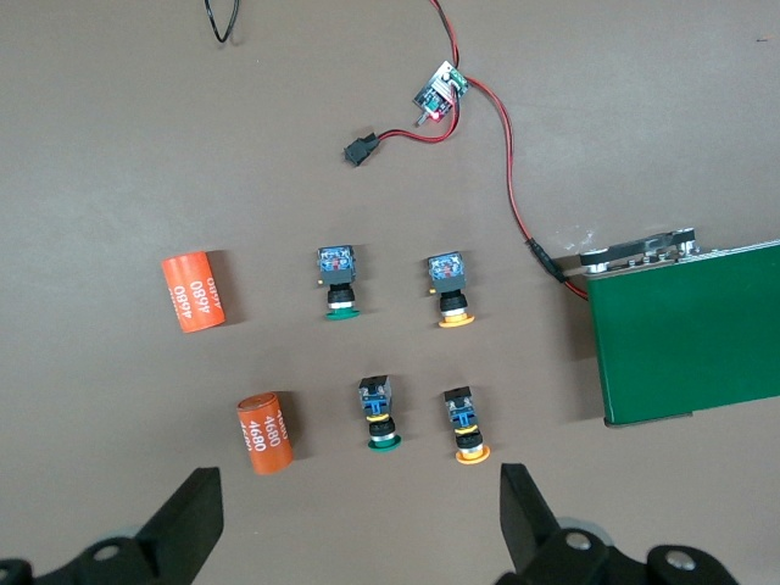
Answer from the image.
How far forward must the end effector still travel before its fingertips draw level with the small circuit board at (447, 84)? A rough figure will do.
It's 34 centimeters.
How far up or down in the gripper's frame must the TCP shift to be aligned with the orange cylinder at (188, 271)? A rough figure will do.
Move the gripper 6 centimeters up.
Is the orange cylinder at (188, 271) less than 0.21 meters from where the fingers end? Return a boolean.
false
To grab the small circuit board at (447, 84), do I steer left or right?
Right.
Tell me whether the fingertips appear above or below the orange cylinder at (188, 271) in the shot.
In the shot, the fingertips are below the orange cylinder at (188, 271).
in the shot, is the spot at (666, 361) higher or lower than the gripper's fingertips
In the shot, the spot at (666, 361) appears higher than the gripper's fingertips.
